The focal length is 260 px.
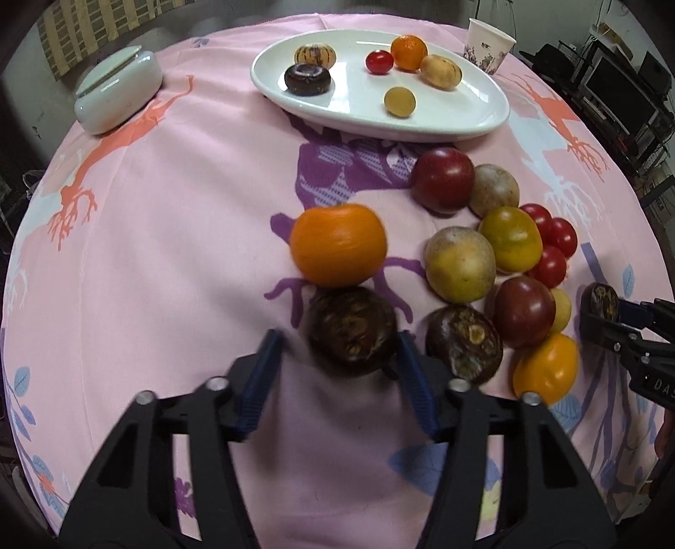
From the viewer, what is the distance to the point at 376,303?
113 mm

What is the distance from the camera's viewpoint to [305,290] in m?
0.134

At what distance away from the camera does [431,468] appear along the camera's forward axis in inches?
3.88

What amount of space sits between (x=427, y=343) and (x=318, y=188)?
0.365 feet

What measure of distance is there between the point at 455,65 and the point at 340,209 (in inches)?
9.53

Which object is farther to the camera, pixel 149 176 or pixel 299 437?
pixel 149 176

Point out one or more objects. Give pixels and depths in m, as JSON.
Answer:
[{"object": "dark chestnut", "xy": [352, 332], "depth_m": 0.103}, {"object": "bench", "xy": [169, 254], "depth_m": 0.138}]

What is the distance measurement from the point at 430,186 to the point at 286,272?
0.309 ft

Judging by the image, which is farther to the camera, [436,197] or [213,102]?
[213,102]

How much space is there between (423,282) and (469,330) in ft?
0.128

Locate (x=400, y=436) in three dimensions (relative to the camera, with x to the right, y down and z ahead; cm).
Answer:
(3.2, 8.3, 10.7)

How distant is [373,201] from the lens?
154mm

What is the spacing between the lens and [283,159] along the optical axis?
0.549 feet

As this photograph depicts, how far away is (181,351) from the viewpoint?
0.117 meters

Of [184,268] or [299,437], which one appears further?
[184,268]

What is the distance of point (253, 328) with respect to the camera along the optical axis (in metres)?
0.125

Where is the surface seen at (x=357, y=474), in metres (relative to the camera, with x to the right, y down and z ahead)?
(0.010, 0.101, 0.098)

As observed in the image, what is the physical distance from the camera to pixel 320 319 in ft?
0.359
